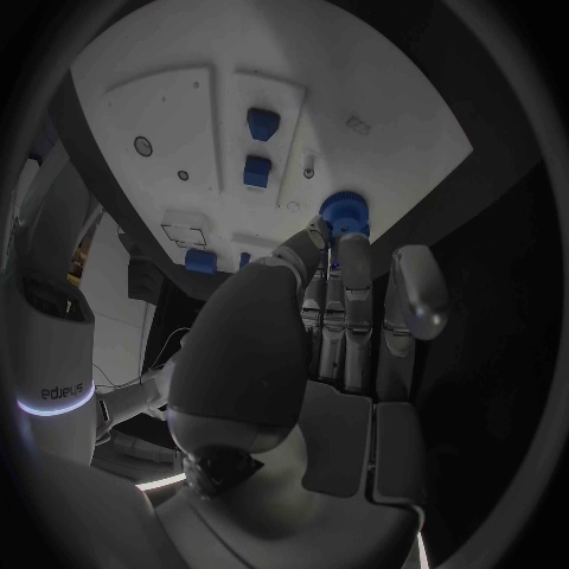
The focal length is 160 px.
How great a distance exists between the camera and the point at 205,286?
0.506m

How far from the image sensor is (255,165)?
0.395ft

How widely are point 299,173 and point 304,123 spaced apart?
4.2cm

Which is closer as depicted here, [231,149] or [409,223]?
[231,149]

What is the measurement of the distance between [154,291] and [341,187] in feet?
6.016

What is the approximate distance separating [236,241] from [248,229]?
24 millimetres

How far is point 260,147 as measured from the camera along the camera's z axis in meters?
0.114

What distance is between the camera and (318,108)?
89 millimetres

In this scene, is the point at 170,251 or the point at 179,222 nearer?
the point at 179,222

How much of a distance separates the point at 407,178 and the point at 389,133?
47 mm

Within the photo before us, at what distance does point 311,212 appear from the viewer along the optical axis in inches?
7.03

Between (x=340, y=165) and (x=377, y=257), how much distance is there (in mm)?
172

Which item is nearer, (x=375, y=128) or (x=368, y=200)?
(x=375, y=128)

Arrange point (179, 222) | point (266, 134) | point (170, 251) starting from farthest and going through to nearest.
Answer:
point (170, 251)
point (179, 222)
point (266, 134)

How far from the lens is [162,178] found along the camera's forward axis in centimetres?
13.1

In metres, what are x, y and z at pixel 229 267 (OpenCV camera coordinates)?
(-0.127, -0.031, 0.341)

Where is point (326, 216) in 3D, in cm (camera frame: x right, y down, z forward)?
(4.2, -5.8, 16.2)

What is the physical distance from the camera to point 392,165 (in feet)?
0.372

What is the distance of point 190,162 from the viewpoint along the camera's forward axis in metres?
0.121

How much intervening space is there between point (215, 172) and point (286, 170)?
0.228ft

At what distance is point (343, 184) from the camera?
0.464 ft

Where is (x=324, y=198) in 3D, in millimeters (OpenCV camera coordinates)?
(40, -74, 161)

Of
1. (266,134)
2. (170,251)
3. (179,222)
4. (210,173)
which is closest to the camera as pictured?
(266,134)
